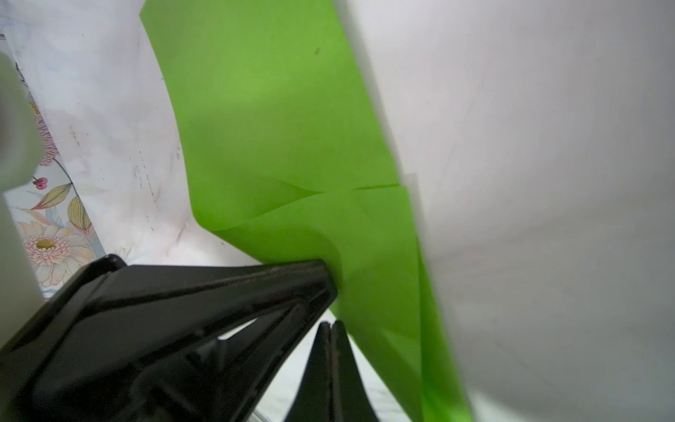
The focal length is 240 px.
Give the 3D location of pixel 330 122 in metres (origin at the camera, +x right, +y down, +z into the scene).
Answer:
(0.000, -0.023, 0.073)

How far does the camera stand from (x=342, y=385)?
0.063 meters

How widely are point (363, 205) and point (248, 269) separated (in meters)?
0.050

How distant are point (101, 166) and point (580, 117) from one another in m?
0.377

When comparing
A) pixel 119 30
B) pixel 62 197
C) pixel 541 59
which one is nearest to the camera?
pixel 541 59

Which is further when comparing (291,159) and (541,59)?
(291,159)

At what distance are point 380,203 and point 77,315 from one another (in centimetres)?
9.7

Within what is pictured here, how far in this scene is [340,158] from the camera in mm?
76

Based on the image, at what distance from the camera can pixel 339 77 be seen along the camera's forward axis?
0.220 ft

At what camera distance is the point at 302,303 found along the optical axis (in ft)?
0.290

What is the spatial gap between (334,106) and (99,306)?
0.093 meters

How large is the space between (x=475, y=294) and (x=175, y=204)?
0.626 feet

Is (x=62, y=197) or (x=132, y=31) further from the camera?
(x=62, y=197)

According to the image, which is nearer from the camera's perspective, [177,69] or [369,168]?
[369,168]

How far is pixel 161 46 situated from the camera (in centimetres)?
11.5

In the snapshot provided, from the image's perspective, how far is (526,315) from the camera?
62 millimetres

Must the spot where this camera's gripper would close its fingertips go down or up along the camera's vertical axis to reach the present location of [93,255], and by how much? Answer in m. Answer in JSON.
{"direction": "down", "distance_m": 0.058}

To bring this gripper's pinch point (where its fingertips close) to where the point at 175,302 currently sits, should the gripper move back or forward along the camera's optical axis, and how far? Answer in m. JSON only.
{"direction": "back", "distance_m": 0.020}

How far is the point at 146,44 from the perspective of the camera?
4.98 inches

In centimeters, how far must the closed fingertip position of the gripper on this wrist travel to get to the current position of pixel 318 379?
3.0

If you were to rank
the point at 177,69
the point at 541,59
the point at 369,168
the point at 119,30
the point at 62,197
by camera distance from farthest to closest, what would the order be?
the point at 62,197, the point at 119,30, the point at 177,69, the point at 369,168, the point at 541,59

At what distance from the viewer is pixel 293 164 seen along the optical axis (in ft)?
0.288

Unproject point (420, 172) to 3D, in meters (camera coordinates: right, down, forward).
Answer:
(0.025, -0.007, 0.065)

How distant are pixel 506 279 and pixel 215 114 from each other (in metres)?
0.118

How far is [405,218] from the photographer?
0.071 metres

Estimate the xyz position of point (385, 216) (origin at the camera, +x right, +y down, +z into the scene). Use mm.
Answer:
(18, 5, 74)

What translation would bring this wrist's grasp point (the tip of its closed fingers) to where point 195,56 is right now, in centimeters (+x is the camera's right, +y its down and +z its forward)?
(-5.5, -10.7, 0.5)
